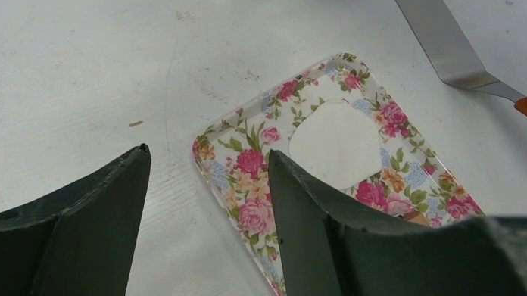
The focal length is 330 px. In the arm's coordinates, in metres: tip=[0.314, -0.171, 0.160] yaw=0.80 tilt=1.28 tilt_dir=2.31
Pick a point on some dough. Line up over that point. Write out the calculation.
Dough: pixel (335, 148)
Spot straight below the gripper: (181, 200)
Error right in the image ≈ 0.148 m
Error up in the image ≈ 0.054 m
Image right, in the arm's axes = (cos(yaw), sin(yaw)) = (cos(0.80), sin(0.80)) = (0.697, 0.717)
Image up, in the arm's axes = (-sin(yaw), cos(yaw)) = (-0.717, 0.697)
Move = error right × image right + error up × image up = 0.148 × (0.697, 0.717) + 0.054 × (-0.717, 0.697) = (0.064, 0.144) m
New position = tip + move = (0.314, -0.171) + (0.064, 0.144) = (0.378, -0.027) m
Length of the move = √(0.064² + 0.144²) = 0.158 m
Lined up before moving (within 0.02 m)? 0.158 ≥ 0.02, so no
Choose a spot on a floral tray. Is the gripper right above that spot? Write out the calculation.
Floral tray: pixel (415, 188)
Spot straight below the gripper: (181, 200)
Error right in the image ≈ 0.232 m
Error up in the image ≈ 0.019 m
Image right, in the arm's axes = (cos(yaw), sin(yaw)) = (cos(0.80), sin(0.80)) = (0.697, 0.717)
Image up, in the arm's axes = (-sin(yaw), cos(yaw)) = (-0.717, 0.697)
Move = error right × image right + error up × image up = 0.232 × (0.697, 0.717) + 0.019 × (-0.717, 0.697) = (0.148, 0.180) m
New position = tip + move = (0.314, -0.171) + (0.148, 0.180) = (0.462, 0.009) m
Length of the move = √(0.148² + 0.180²) = 0.233 m
Lined up (within 0.02 m)? 0.233 ≥ 0.02, so no
